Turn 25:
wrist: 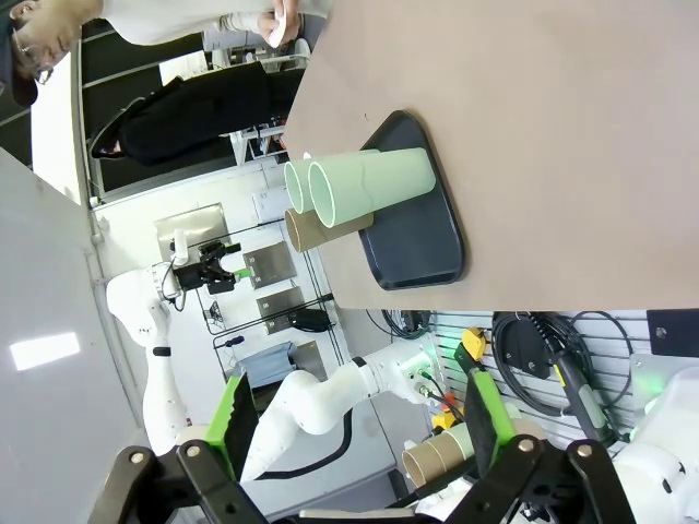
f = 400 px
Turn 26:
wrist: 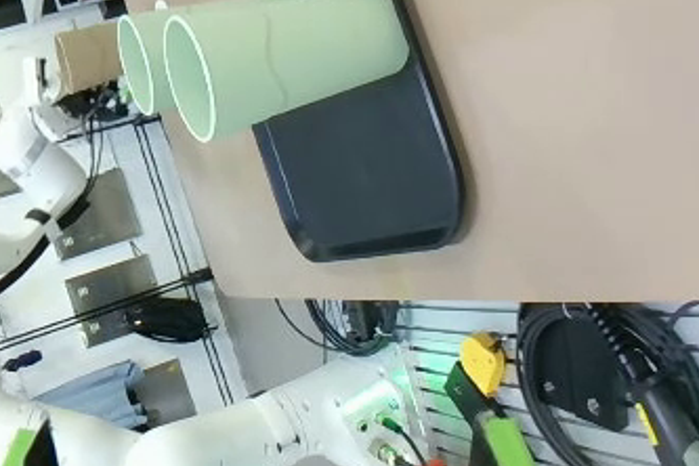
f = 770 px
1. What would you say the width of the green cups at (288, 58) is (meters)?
That'd be about 0.072m.
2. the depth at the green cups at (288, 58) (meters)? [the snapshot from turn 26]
It's 0.486m away.
